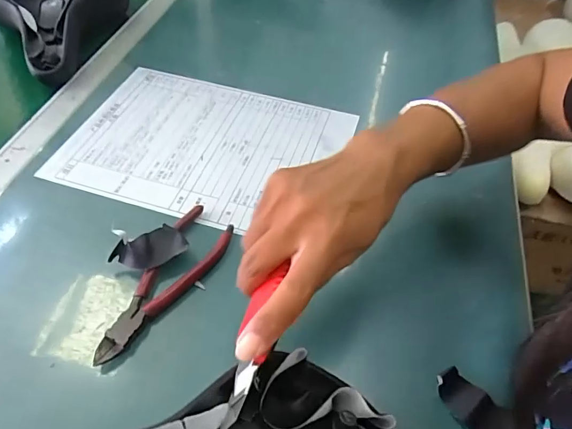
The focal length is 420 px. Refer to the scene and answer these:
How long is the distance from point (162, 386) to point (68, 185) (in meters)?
0.231

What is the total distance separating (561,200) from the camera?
0.687m

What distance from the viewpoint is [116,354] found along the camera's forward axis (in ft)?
1.026

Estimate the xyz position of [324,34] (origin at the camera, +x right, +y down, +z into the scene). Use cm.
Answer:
(6.9, -32.2, 75.2)

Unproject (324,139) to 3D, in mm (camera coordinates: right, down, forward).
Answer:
(44, -86, 483)

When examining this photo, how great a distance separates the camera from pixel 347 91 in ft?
2.732

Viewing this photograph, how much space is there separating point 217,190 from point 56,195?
15.7 centimetres

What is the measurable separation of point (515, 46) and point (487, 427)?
85.8cm

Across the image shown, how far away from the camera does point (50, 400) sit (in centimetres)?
29.6

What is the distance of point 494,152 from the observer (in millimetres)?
364

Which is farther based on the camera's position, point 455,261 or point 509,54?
point 509,54

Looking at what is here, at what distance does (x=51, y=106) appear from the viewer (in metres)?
0.493

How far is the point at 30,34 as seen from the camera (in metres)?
0.530

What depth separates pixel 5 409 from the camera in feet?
0.955

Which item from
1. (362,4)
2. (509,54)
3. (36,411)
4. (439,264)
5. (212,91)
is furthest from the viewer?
(509,54)

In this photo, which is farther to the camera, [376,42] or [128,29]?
[376,42]

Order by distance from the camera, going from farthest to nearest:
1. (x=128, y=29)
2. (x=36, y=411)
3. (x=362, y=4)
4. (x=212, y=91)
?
(x=362, y=4) > (x=128, y=29) > (x=212, y=91) > (x=36, y=411)

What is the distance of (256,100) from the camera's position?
52.3 centimetres

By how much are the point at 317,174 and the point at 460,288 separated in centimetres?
19.5

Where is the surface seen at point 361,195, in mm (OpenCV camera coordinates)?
(45, -11, 253)

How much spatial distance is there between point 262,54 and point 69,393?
2.084ft

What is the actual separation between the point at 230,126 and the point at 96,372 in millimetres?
290

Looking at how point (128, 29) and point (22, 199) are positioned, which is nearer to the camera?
point (22, 199)
